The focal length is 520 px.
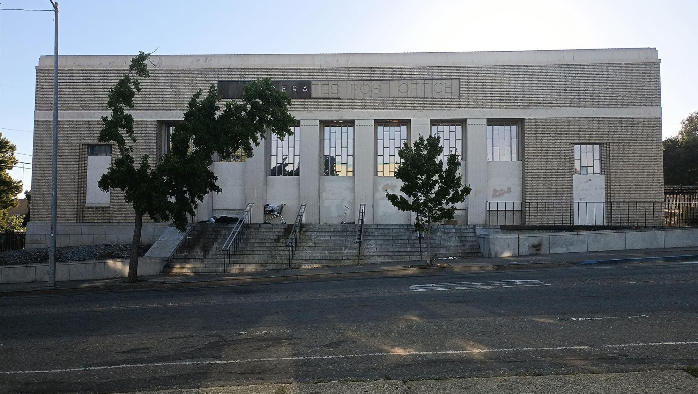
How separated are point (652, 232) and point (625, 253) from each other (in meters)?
2.59

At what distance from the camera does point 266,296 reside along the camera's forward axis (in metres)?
12.8

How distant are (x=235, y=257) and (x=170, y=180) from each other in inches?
197

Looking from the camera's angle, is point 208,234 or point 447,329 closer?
point 447,329

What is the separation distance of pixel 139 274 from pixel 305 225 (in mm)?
7578

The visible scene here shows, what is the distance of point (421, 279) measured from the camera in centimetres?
1498

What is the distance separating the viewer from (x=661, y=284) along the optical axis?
36.3ft

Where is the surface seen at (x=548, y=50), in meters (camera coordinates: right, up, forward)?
(9.79, 7.18, 25.33)

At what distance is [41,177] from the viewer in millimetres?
26156

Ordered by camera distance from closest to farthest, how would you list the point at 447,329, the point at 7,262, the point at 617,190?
1. the point at 447,329
2. the point at 7,262
3. the point at 617,190

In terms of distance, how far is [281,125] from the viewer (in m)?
18.2

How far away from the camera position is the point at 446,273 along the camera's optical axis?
54.8 feet

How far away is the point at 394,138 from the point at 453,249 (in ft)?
24.2

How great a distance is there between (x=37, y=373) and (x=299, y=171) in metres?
20.2

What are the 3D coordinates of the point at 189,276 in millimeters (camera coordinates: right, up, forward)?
(-5955, -2981, 19250)

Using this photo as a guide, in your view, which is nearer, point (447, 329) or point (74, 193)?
point (447, 329)

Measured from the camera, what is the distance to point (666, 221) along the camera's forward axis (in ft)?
81.5

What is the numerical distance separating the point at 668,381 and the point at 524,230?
19277 mm

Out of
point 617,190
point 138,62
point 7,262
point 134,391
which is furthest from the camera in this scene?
point 617,190

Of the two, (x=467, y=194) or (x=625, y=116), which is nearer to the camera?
(x=467, y=194)

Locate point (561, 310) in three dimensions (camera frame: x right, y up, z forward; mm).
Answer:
(3616, -1937, 8789)

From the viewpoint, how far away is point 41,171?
26.2 meters

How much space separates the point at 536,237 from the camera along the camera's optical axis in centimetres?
2072
